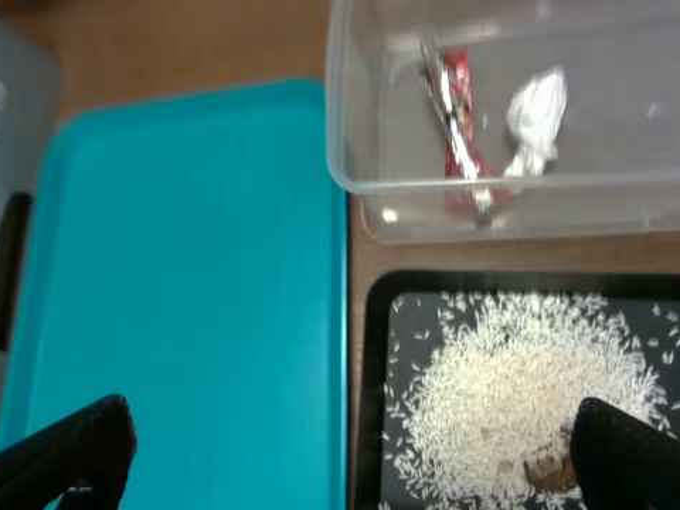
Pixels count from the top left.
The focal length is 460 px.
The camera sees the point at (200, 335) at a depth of 38.2 centimeters.
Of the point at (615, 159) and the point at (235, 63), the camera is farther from the point at (235, 63).
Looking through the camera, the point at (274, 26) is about 44.3 centimeters away.
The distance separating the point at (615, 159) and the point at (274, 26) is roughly 32.6 centimeters.
